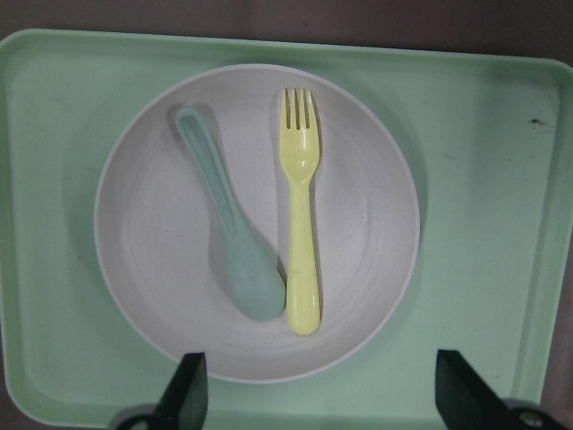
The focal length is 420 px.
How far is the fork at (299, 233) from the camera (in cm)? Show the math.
Real size: about 16.0 cm
Edges: (299, 90), (299, 334)
Size in the image = 334 - 90 = 244 px
Depth = focal length * real size / size in the image = 420 * 16.0 / 244 = 27.5 cm
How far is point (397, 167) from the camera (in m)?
0.249
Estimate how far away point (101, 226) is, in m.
0.251
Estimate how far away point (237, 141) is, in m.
0.265
